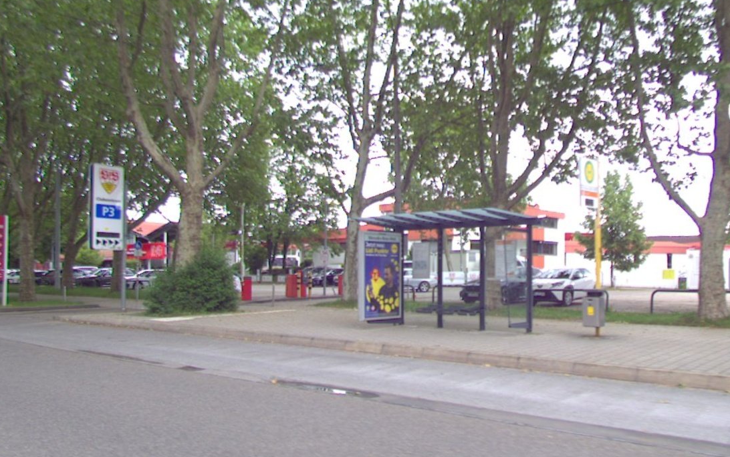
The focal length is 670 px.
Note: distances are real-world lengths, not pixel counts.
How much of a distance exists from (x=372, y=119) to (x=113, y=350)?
17581 mm

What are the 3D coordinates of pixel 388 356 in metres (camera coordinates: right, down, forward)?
(0.44, 2.27, 12.06)

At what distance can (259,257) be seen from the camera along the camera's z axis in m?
71.6

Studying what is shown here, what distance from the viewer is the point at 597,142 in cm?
2579

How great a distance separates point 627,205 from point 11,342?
112 feet

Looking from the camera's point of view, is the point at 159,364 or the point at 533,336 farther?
the point at 533,336

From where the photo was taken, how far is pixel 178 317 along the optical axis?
20.7 meters

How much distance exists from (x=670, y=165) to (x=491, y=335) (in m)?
9.91

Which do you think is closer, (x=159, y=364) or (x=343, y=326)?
(x=159, y=364)

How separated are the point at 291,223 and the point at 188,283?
38.2m

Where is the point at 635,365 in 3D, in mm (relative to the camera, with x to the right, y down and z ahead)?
(3869, 1914, 9141)

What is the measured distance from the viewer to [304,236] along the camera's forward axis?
61.3m

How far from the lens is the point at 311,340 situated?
1387 cm

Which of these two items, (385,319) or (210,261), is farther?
(210,261)

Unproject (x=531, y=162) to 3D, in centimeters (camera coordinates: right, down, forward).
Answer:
(558, -213, 2193)

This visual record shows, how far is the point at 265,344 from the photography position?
47.3 feet

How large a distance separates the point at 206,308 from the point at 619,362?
14.7m

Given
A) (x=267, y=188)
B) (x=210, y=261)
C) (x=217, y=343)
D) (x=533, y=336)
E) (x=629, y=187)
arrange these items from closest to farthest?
(x=533, y=336)
(x=217, y=343)
(x=210, y=261)
(x=267, y=188)
(x=629, y=187)

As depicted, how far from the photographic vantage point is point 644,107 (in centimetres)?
2005

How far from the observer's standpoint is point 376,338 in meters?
13.5

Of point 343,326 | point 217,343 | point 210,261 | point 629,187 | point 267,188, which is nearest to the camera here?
point 217,343

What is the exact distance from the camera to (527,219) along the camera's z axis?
44.0 feet

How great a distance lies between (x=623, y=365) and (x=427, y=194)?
39255 millimetres
